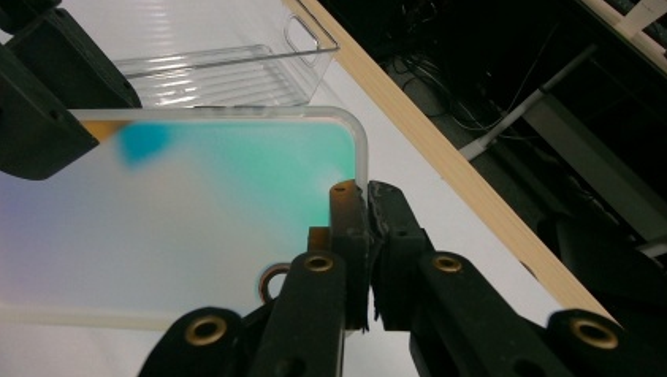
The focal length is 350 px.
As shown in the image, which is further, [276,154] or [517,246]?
[517,246]

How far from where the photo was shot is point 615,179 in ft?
4.404

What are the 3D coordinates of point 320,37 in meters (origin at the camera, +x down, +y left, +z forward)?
(-0.145, 0.012, 0.328)

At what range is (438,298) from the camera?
0.061m

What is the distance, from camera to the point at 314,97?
379 mm

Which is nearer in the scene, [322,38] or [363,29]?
[322,38]

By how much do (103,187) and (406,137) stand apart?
388 mm

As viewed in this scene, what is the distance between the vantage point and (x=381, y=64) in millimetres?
1710

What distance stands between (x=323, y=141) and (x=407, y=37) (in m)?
1.896

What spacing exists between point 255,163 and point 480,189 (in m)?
0.415

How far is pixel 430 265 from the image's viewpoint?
70 millimetres

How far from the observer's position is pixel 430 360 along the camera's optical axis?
0.067 meters

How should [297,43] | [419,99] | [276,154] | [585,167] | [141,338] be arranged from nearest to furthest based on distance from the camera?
[276,154], [141,338], [297,43], [585,167], [419,99]

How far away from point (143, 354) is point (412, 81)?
175.3cm

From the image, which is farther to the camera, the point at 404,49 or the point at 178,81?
the point at 404,49

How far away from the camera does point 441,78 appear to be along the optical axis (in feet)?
5.974

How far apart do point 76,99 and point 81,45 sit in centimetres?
2.1

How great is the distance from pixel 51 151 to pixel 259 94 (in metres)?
0.264

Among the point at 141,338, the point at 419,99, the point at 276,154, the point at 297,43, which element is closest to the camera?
the point at 276,154

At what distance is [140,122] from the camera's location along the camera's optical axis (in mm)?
88

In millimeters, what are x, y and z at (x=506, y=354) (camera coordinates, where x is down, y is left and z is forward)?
(23, -24, 47)

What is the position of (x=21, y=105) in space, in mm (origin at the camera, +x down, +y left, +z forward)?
(-25, 94, 103)

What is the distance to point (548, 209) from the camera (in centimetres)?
162.8
